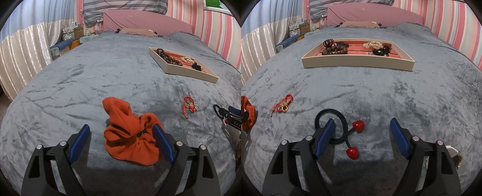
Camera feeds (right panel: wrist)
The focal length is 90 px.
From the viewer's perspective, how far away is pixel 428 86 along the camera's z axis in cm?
20.4

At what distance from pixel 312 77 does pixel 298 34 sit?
208.5 cm

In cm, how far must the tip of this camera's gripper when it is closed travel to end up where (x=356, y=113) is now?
1.7

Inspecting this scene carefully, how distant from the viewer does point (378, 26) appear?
4.236 ft

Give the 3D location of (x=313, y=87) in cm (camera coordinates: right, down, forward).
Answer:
(-10.2, -1.7, 17.8)

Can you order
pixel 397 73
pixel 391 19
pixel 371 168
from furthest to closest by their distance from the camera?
1. pixel 391 19
2. pixel 397 73
3. pixel 371 168

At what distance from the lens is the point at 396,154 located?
0.101m

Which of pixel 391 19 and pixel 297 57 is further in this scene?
pixel 391 19

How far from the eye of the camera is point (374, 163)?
0.308 feet

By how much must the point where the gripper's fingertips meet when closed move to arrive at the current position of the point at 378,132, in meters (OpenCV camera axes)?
(0.023, 0.016, -0.006)

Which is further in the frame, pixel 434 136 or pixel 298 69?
pixel 298 69

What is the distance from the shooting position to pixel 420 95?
180mm

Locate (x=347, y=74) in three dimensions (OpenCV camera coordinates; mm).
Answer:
(-33, -51, 214)

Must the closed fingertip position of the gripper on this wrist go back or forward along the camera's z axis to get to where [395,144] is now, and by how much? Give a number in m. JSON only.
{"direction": "back", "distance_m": 0.018}

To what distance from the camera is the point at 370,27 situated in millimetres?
1217

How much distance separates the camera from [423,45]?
551mm

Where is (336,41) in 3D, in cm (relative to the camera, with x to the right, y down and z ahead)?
(-11.9, -26.8, 38.8)

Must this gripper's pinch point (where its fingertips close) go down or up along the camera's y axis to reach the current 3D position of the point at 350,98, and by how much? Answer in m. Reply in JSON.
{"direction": "up", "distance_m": 0.032}

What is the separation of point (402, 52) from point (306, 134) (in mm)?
370

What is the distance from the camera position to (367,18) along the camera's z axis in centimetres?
132.5

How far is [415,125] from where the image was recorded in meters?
0.132

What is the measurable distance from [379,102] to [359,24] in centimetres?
167.7

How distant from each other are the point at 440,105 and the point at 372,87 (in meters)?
0.171

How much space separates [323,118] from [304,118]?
0.115 ft

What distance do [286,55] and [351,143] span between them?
1.831 ft

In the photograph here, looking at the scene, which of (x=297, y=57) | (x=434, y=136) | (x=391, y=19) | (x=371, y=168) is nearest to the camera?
(x=371, y=168)

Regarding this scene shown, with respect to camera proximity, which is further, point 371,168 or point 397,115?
point 397,115
